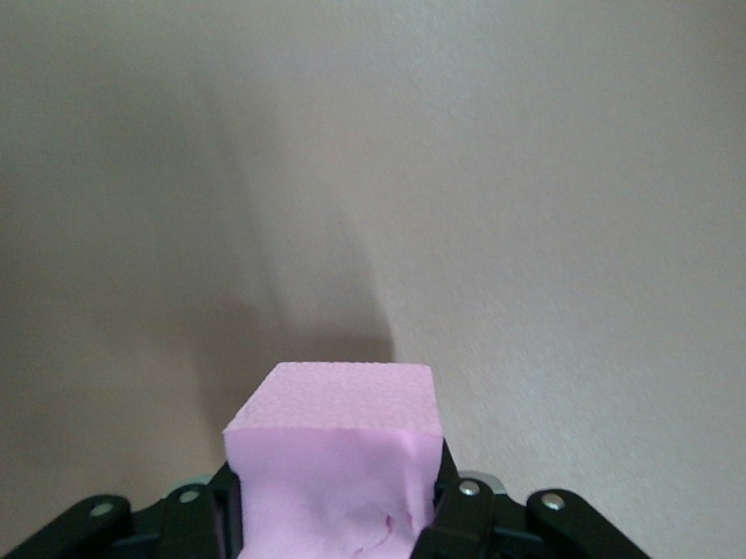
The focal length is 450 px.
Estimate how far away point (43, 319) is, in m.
0.20
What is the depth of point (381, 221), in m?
0.21
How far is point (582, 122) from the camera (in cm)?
20.9
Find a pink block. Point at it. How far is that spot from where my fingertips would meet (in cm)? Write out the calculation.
Where the fingertips would meet: at (346, 445), depth ≈ 16.4 cm
Pink block: at (335, 443), depth ≈ 11.2 cm
Ahead = object depth − fingertip depth = 11.2 − 16.4 = -5.2 cm
Right of the fingertips ≈ 0.1 cm
Down from the fingertips ≈ -1.9 cm
Distance = √(ahead² + right² + down²) = √((-5.2)² + 0.1² + (-1.9)²) = 5.5 cm
